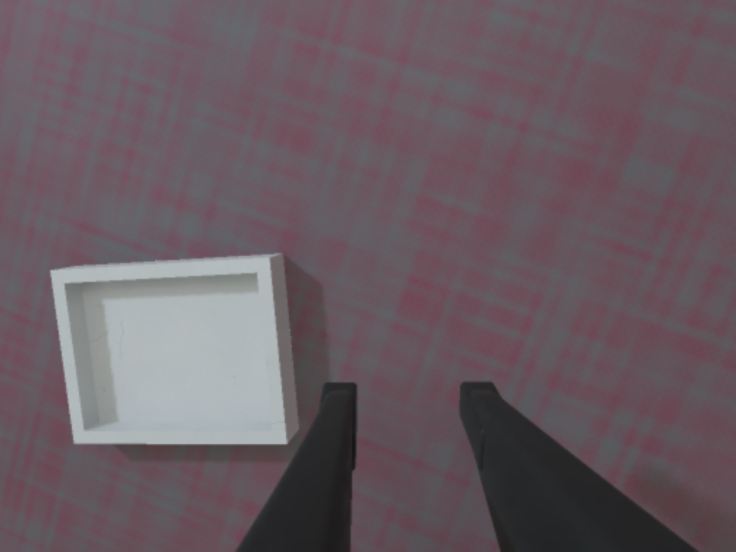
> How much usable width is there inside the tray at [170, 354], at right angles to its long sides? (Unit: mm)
48 mm.
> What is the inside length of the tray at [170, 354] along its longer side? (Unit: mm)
64 mm.
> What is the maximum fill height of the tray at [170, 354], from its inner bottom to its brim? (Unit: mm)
8 mm.
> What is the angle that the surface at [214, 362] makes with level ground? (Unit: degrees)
0 deg.
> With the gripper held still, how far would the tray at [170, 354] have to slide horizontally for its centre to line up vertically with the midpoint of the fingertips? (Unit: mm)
79 mm.
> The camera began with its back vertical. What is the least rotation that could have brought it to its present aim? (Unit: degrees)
77 deg.
